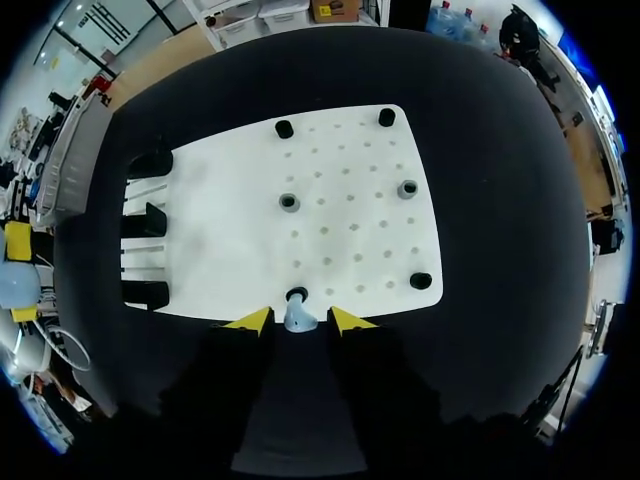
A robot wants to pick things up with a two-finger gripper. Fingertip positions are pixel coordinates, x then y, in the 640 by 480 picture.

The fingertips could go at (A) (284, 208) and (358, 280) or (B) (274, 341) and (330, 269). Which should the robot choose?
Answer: B

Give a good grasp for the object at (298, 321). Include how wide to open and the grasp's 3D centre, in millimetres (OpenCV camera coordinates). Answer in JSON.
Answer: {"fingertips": [[277, 320], [326, 290]], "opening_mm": 37, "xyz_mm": [-4, 45, 125]}

